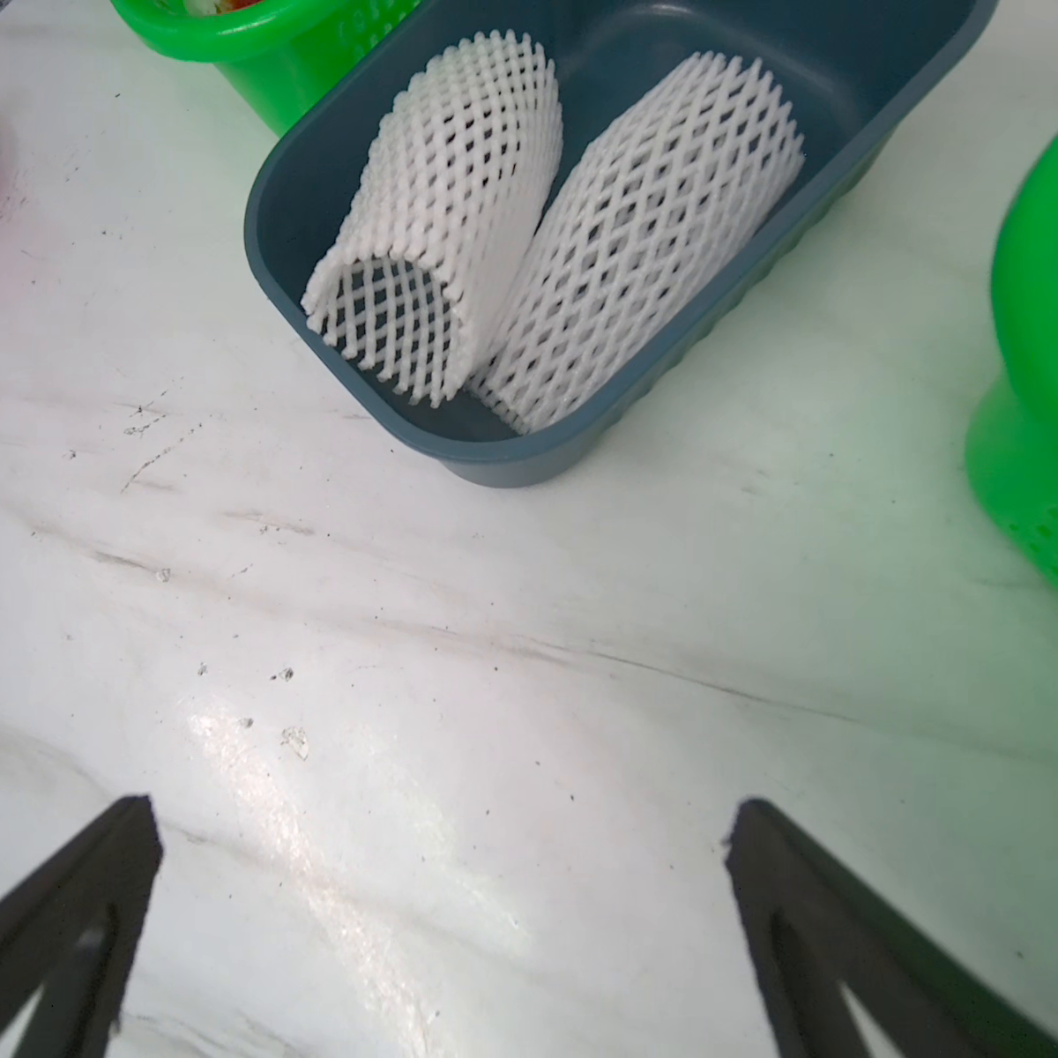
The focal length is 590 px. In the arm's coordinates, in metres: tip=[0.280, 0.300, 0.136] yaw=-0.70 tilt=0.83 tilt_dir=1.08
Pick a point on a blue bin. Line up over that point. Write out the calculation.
Blue bin: at (857, 56)
Spot straight below the gripper: (524, 788)
Error right in the picture: about 0.145 m
Error up in the picture: about 0.252 m
Picture right, in the arm's axes = (cos(yaw), sin(yaw)) = (cos(-0.70), sin(-0.70)) = (0.765, -0.644)
Picture up, in the arm's axes = (-sin(yaw), cos(yaw)) = (0.644, 0.765)
Move = error right * picture right + error up * picture up = 0.145 * (0.765, -0.644) + 0.252 * (0.644, 0.765) = (0.273, 0.099) m
Goal = tip + move = (0.280, 0.300) + (0.273, 0.099) = (0.553, 0.399) m
Distance to move = sqrt(0.273^2 + 0.099^2) = 0.290 m
Lined up already (within 0.02 m)? 0.290 >= 0.02, so no
